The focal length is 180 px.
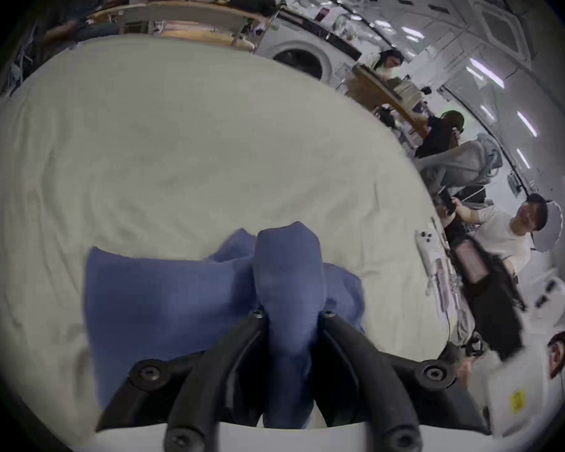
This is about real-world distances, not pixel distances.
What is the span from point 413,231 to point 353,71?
3.703 feet

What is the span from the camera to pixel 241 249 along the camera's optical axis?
6.64 inches

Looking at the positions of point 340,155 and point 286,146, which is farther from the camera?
point 340,155

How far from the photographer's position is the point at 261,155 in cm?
24.6

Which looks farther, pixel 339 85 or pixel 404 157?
pixel 339 85

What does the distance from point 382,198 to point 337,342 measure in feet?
1.268

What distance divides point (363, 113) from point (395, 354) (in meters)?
0.974

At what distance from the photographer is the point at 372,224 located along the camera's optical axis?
306 mm

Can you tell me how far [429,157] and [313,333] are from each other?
4.195 feet

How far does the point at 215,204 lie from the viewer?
0.601ft

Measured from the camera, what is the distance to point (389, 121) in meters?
2.957

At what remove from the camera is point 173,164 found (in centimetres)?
17.6

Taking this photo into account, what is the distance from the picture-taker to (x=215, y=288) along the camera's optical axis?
13.3 cm

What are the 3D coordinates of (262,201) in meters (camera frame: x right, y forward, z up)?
(-0.024, 0.213, 0.029)

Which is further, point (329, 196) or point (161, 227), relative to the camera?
point (329, 196)

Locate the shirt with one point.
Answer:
[288,276]

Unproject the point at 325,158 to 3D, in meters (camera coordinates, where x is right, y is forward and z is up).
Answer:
(0.082, 0.324, 0.130)

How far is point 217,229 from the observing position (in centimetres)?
17.3
